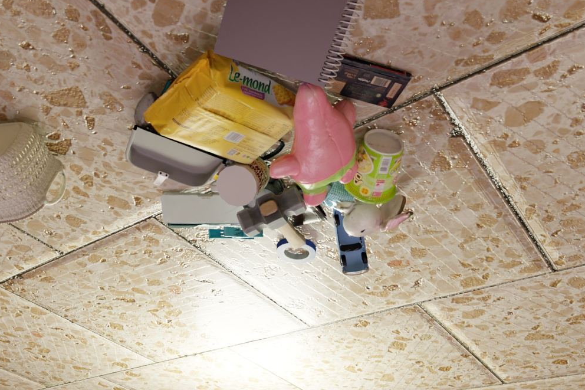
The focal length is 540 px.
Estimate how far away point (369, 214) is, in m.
0.992
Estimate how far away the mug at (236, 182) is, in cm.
99.1
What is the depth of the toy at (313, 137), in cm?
87.4
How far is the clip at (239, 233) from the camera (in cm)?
118.1
